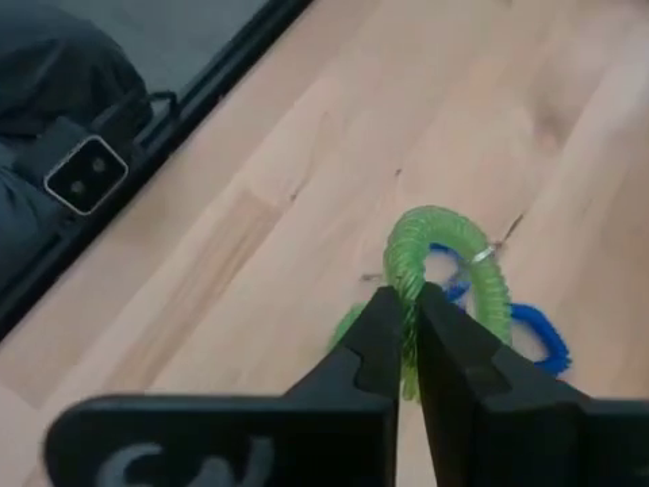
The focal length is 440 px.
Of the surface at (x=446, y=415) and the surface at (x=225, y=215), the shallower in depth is the surface at (x=446, y=415).
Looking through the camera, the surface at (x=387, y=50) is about 37 cm away.
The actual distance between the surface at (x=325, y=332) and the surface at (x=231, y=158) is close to 15 cm.
